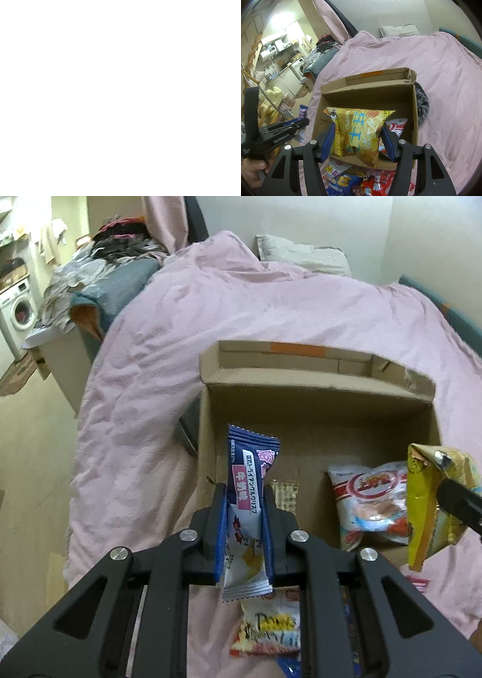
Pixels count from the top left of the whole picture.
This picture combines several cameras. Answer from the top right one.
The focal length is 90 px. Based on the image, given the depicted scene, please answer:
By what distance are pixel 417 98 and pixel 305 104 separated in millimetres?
1888

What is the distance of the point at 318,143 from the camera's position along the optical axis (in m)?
0.07

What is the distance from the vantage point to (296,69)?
7.155 ft

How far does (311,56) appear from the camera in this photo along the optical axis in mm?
827

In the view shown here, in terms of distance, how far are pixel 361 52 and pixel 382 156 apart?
80.1 cm

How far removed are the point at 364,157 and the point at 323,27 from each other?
5.505 feet

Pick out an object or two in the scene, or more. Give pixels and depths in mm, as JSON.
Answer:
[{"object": "open cardboard box", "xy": [367, 96], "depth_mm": 270}, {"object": "yellow cheese snack bag", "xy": [358, 132], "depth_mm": 97}, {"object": "dark striped cloth", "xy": [422, 105], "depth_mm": 243}]

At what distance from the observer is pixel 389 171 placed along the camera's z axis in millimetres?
166

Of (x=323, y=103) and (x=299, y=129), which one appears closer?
(x=299, y=129)

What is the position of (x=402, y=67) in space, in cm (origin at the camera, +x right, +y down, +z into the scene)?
(25.6, -18.9, 46.1)

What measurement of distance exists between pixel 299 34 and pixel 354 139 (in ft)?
11.28

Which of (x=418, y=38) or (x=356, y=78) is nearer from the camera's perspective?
(x=356, y=78)

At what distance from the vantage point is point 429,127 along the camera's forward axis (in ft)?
0.72

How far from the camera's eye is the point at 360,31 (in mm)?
820

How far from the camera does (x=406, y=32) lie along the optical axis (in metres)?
0.94

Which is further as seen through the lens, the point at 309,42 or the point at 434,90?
the point at 309,42

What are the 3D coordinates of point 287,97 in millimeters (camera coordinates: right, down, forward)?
(-1726, -72, 1812)

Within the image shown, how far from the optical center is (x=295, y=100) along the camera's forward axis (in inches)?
80.00
